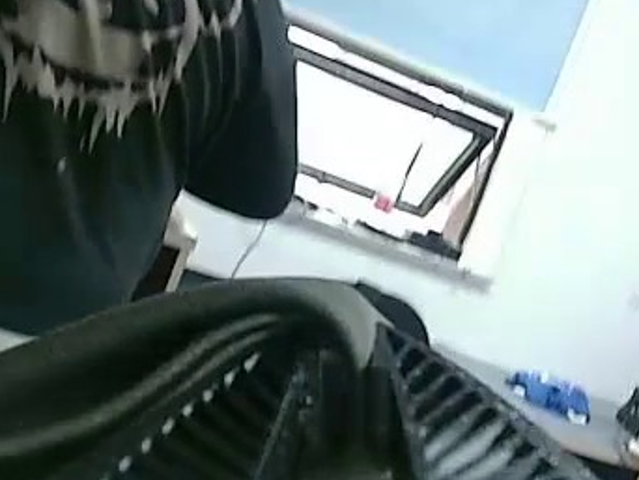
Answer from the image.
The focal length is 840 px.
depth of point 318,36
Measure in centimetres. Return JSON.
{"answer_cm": 279.3}

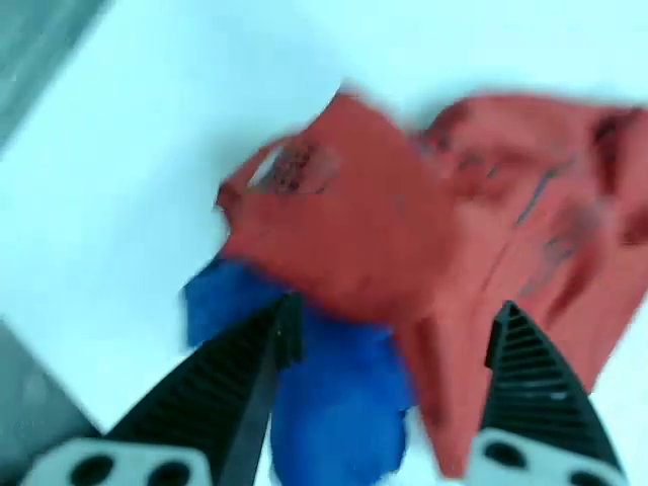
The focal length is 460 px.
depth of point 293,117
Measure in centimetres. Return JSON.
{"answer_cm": 30.2}

